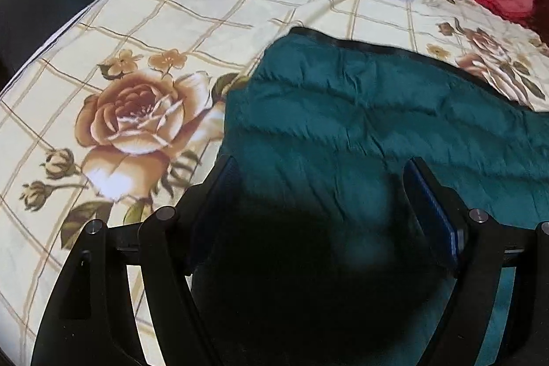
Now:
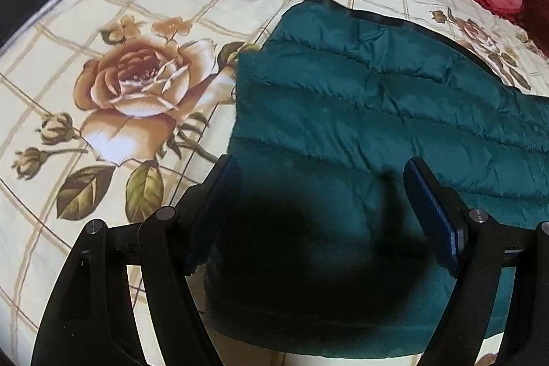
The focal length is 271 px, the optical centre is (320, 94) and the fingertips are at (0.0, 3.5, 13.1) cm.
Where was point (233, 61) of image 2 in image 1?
[225, 96]
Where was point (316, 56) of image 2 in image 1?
[298, 96]
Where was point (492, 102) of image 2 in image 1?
[494, 130]
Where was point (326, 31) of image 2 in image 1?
[309, 67]
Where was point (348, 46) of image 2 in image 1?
[331, 83]
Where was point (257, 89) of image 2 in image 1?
[241, 132]
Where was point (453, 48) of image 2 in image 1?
[452, 72]
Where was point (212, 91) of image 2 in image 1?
[204, 128]
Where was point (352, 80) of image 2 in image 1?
[334, 121]
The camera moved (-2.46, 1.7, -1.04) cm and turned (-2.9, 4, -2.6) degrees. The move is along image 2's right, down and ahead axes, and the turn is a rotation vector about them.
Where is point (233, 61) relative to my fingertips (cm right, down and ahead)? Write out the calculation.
Match in image 1: (225, 96)
Lens distortion: small
With the camera's turn undone = (225, 96) rotated by (2.9, -4, 2.6) degrees = (203, 77)
Parallax in x = 203 - 233 = -30 px
Pixels from centre = 203 - 320 = -117 px
Depth = (focal length * move right - pixels from centre * move ahead) / parallax = (271 * (-2.46) - (-117) * (-1.04)) / (-30) = (-666.66 - 121.68) / (-30) = -788.34 / (-30) = 26.3 cm
Right of the camera: about -8.8 cm
Down from the camera: about -3.3 cm
From the fingertips = (right, down, depth) - fingertips = (-8.8, -3.3, 26.3) - (0.0, 3.5, 13.1) = (-8.8, -6.8, 13.2) cm
Would closing now pinch that exact spot? no
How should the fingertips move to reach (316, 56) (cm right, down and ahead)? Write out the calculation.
Match in image 1: (298, 96)
Lens distortion: small
With the camera's turn undone = (298, 96) rotated by (2.9, -4, 2.6) degrees = (279, 81)
Parallax in x = 279 - 316 = -37 px
Pixels from centre = 279 - 320 = -41 px
Depth = (focal length * move right - pixels from centre * move ahead) / parallax = (271 * (-2.46) - (-41) * (-1.04)) / (-37) = (-666.66 - 42.64) / (-37) = -709.3 / (-37) = 19.2 cm
Right of the camera = (x - centre x) * depth / focal length = (316 - 320) * 19.2 / 271 = -0.3 cm
Down from the camera = (y - centre y) * depth / focal length = (56 - 94) * 19.2 / 271 = -2.7 cm
From the fingertips = (right, down, depth) - fingertips = (-0.3, -2.7, 19.2) - (0.0, 3.5, 13.1) = (-0.3, -6.2, 6.1) cm
Would closing now pinch that exact spot? no
